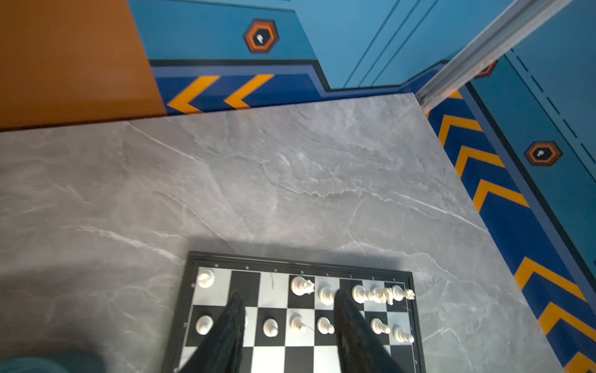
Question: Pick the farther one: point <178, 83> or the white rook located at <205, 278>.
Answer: That's point <178, 83>.

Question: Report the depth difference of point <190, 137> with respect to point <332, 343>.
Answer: Point <190, 137> is farther by 5.8 cm.

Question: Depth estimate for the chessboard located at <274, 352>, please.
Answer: Its depth is about 23.2 cm.

